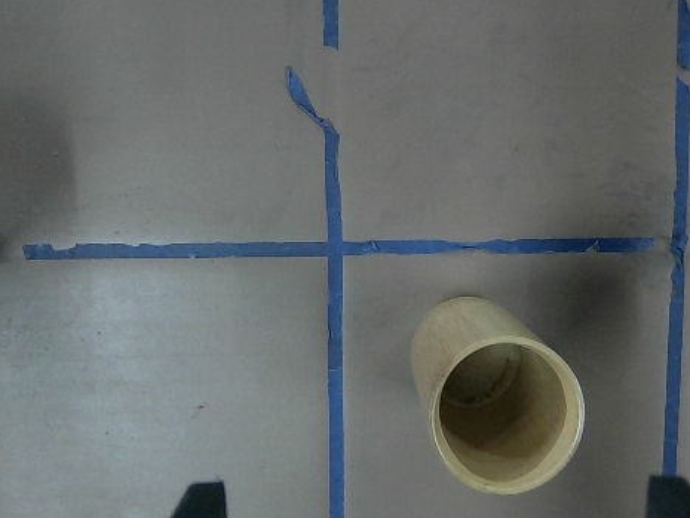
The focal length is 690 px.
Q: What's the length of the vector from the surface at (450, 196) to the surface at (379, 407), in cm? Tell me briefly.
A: roughly 15.4 centimeters
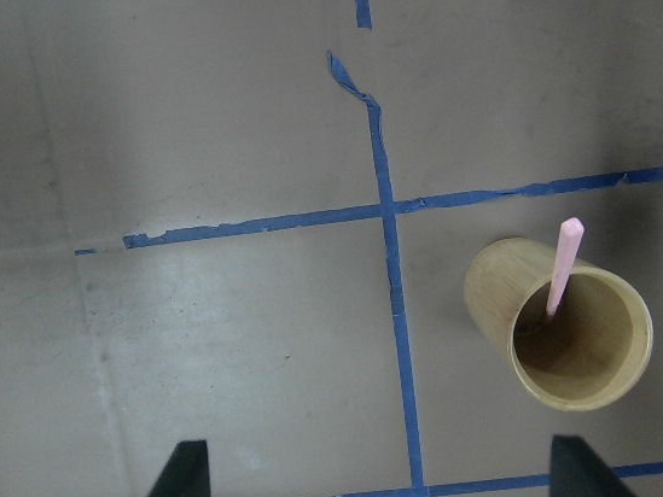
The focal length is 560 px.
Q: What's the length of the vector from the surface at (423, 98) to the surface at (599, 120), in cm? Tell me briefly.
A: roughly 13.1 centimeters
